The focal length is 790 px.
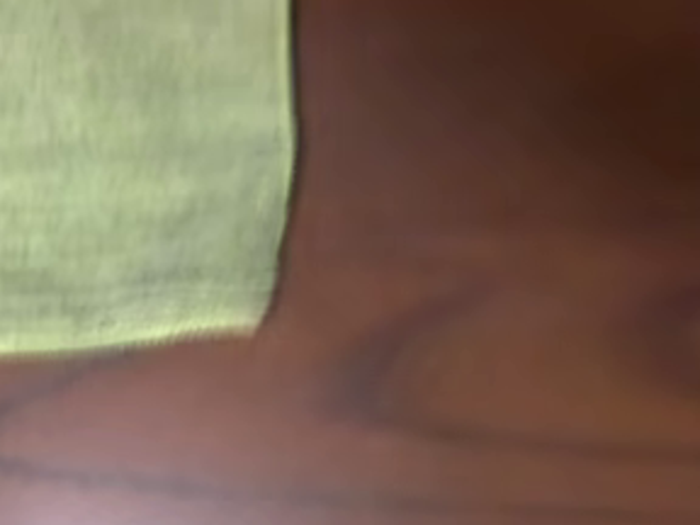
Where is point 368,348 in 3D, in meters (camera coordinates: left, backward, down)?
(-0.005, -0.257, 0.028)

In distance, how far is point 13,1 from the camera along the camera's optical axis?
10.50 inches

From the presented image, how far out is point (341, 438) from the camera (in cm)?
25.6

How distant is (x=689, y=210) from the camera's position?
0.258 m

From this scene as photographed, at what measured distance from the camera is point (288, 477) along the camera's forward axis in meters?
0.255

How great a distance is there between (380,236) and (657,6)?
0.107 metres

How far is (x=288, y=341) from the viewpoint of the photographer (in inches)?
10.17

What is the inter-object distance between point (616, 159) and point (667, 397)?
2.89 inches

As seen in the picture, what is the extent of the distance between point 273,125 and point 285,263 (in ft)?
0.148

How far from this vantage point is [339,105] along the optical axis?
0.865ft

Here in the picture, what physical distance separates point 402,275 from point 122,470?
11.4 centimetres

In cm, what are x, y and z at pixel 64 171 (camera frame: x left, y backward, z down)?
(9.8, -26.1, -3.2)

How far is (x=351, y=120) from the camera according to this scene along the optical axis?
0.863ft

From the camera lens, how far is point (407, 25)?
10.42 inches

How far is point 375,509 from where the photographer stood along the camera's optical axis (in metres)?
0.254

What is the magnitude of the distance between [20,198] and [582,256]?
184mm

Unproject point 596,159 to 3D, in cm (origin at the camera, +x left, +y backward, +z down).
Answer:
(-7.3, -26.0, -3.1)

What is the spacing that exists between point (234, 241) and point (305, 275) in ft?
0.085
